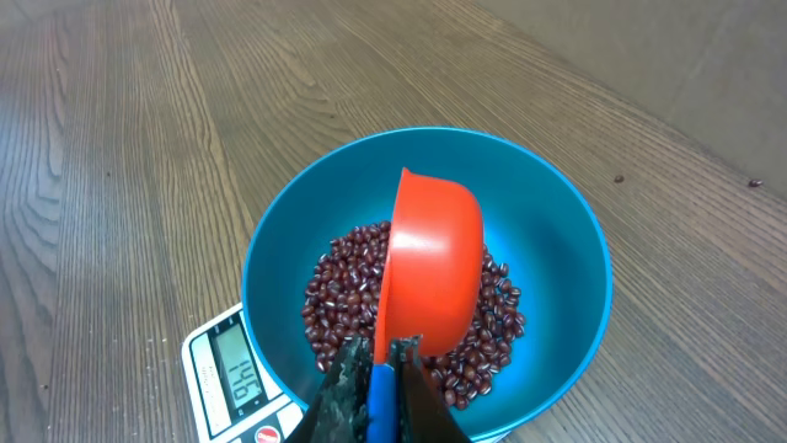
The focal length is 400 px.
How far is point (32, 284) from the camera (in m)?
0.329
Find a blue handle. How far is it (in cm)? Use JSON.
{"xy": [381, 401], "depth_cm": 7.0}
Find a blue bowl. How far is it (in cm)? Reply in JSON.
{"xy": [542, 229], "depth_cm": 21.9}
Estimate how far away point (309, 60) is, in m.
0.499
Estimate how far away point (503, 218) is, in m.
0.244
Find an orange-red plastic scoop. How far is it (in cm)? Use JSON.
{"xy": [435, 244], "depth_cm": 11.6}
